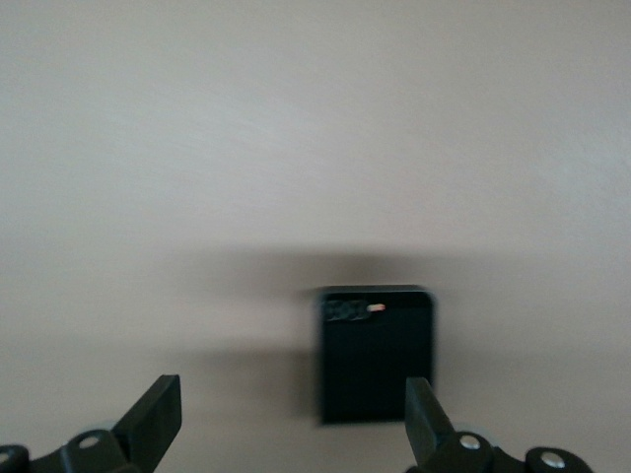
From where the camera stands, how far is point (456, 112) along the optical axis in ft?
0.743

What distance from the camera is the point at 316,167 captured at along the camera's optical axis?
0.743 ft

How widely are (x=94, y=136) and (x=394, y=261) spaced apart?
0.628ft

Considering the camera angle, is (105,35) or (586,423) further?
(586,423)

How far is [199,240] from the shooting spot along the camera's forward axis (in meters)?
0.227

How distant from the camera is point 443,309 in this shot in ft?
0.780

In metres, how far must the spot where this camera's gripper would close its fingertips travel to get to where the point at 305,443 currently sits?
0.104

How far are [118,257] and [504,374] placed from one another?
0.823 feet

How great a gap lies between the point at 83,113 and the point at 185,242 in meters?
0.093

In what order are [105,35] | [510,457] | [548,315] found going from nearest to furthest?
[510,457]
[105,35]
[548,315]

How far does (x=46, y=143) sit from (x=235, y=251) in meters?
0.124

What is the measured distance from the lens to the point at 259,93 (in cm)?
22.1

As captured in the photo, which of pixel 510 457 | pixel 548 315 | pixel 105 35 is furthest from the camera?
pixel 548 315

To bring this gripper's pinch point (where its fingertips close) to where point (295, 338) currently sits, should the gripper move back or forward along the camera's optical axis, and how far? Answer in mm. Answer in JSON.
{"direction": "forward", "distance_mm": 72}

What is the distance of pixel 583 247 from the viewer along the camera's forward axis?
23.8 centimetres

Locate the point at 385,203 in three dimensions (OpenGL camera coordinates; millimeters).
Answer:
(41, 22, -230)

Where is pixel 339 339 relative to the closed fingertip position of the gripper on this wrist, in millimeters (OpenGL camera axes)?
(21, 11, -33)

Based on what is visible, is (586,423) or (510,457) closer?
(510,457)

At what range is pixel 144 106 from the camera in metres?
0.218

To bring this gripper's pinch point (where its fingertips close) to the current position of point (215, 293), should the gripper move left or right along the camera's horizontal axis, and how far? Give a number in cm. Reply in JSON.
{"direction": "left", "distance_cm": 5.2}

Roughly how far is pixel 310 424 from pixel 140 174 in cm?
18.5

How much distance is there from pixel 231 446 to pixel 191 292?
10.3cm

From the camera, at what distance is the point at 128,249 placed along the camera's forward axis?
226 mm

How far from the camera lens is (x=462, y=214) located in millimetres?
233

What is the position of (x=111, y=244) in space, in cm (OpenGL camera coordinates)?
(-12.2, -0.2, -22.5)

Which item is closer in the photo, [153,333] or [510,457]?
[510,457]

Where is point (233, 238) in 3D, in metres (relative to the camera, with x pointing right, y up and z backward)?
(-0.051, 0.001, -0.228)
